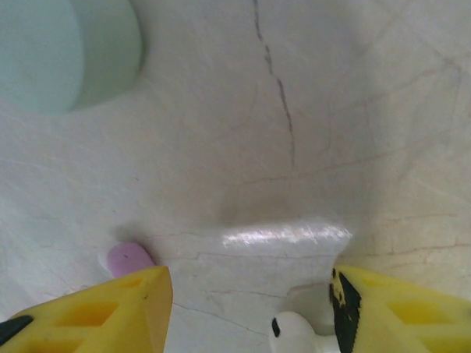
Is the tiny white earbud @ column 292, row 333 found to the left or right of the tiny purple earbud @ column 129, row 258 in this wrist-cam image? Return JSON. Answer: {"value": "right"}
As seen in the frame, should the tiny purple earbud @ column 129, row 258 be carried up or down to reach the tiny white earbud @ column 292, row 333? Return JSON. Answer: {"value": "down"}
